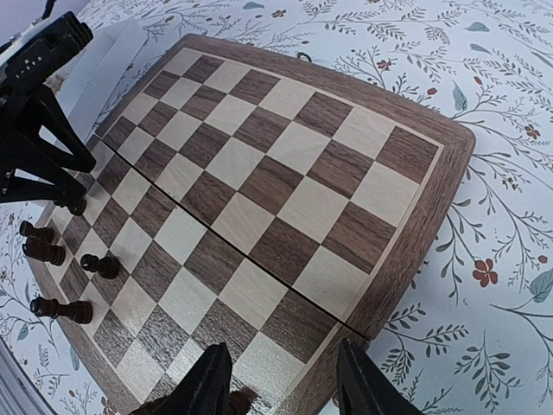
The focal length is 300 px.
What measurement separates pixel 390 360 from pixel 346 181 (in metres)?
0.11

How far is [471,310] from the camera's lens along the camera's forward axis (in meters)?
0.14

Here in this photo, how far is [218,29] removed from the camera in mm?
295

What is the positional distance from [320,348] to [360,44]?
248 millimetres

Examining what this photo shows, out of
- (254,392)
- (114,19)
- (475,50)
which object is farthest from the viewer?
(114,19)

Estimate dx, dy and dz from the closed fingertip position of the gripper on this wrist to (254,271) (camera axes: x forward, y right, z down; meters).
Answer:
(0.066, -0.014, -0.016)

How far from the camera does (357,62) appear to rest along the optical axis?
22.9cm

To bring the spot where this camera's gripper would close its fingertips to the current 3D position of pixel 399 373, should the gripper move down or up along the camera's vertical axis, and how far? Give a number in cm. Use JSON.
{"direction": "down", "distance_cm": 4.5}

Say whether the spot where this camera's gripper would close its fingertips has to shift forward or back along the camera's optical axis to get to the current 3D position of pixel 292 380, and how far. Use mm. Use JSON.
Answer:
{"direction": "forward", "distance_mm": 40}

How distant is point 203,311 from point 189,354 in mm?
28

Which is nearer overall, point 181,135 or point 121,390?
point 121,390

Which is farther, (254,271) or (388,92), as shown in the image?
(388,92)

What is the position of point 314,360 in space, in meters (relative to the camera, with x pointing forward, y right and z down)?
(0.134, 0.019, 0.079)

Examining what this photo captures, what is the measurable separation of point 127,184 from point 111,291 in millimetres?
81

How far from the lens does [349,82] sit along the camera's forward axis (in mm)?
192

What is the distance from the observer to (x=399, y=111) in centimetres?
17.5

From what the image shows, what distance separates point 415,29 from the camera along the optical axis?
0.756ft

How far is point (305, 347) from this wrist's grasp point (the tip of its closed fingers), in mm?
51

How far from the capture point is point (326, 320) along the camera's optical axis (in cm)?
14.1

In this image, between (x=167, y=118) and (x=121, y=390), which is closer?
(x=121, y=390)

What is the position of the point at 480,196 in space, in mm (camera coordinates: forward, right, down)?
(166, 136, -6)

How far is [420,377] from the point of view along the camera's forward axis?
138 mm

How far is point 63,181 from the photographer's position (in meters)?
0.17

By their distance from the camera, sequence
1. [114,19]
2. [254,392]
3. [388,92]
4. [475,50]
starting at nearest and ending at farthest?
1. [254,392]
2. [388,92]
3. [475,50]
4. [114,19]

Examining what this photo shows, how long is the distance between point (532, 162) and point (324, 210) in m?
0.17

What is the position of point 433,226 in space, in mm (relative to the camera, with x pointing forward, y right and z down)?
(144, 84, 12)

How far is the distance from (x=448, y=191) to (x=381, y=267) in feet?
0.19
